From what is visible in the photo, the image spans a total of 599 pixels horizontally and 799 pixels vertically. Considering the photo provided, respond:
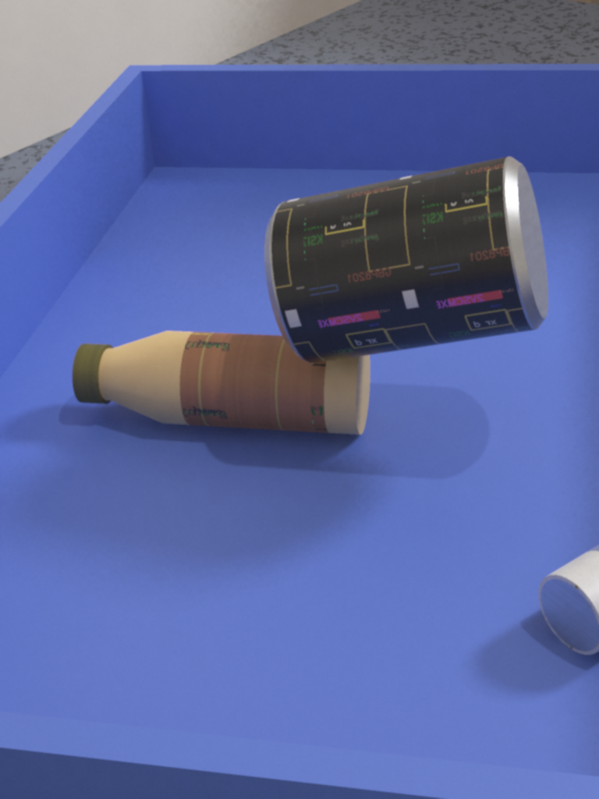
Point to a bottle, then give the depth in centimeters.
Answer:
(225, 382), 56.6 centimeters

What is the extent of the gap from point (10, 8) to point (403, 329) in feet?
1.754

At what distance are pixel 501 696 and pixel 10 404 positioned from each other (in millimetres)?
311

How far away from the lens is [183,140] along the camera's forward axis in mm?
869

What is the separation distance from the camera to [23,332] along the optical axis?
67.5 centimetres

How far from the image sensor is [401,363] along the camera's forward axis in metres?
0.635

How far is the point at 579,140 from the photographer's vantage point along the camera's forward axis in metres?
0.814

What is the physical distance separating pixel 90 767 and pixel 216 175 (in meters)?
0.589

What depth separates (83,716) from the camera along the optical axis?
17.48 inches

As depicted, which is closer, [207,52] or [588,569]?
[588,569]

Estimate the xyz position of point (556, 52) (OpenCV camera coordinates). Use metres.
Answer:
(0.226, -0.304, 1.054)

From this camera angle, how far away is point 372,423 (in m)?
0.591

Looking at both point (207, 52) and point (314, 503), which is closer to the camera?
point (314, 503)

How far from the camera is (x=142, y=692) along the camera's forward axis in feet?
1.484

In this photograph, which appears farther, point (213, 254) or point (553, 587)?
point (213, 254)

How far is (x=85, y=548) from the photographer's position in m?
0.525

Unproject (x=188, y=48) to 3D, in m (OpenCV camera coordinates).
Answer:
(-0.098, -0.308, 1.055)

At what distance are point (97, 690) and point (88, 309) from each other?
0.305 meters
